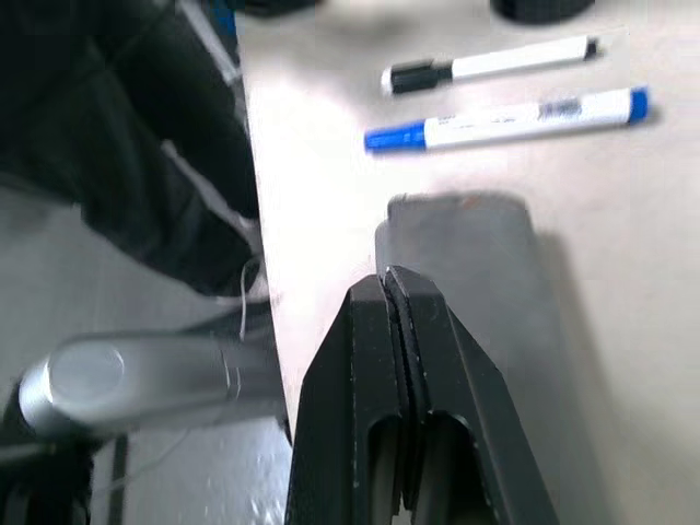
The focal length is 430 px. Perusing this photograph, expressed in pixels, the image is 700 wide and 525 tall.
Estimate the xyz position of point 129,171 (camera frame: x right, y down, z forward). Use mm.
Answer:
(-324, -141, 661)

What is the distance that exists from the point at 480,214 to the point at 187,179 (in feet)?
2.38

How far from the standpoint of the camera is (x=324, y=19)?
0.996 feet

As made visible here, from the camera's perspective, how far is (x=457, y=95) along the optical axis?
0.765ft

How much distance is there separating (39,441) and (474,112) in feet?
1.28

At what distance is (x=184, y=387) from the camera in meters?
0.44

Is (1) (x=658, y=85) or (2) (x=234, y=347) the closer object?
(1) (x=658, y=85)

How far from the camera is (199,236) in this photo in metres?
0.83

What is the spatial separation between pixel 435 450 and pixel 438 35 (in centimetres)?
26.2

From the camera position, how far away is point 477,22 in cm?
25.5

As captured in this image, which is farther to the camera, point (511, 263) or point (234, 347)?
point (234, 347)

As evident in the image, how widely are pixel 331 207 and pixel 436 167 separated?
2.18 inches

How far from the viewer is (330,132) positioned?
24.7 cm

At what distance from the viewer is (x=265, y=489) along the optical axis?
871 mm

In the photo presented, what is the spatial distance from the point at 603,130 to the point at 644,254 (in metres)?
0.06

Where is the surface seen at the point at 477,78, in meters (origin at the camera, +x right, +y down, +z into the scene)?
(0.073, -0.101, 0.234)

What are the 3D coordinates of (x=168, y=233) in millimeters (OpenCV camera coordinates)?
(-310, -54, 779)

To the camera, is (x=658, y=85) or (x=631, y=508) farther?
(x=658, y=85)

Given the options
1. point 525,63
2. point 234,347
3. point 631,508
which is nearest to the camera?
point 631,508

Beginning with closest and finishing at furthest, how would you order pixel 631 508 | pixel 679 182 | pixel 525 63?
pixel 631 508 < pixel 679 182 < pixel 525 63

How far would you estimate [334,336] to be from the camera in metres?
0.07

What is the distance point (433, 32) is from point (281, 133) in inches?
4.39

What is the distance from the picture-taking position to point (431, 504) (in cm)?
6.3
